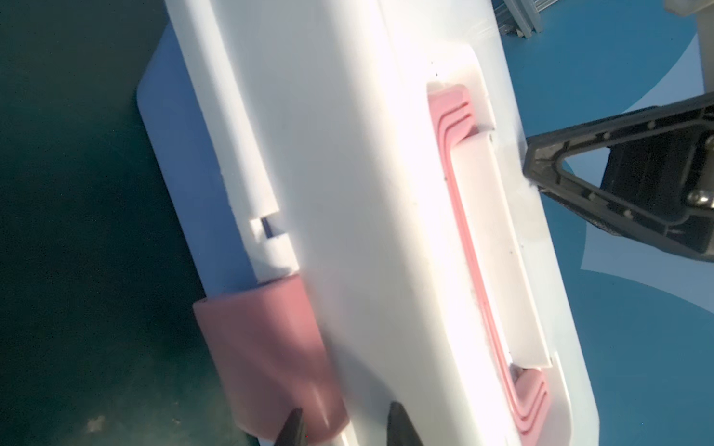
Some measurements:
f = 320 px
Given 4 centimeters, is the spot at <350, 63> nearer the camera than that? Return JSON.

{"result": false}

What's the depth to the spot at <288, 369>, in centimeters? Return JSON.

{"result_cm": 10}

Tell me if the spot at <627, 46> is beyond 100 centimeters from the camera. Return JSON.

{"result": false}

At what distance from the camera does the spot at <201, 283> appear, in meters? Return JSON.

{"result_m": 0.15}

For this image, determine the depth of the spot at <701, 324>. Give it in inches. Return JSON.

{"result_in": 19}

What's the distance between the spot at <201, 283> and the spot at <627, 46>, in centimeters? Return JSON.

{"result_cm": 68}

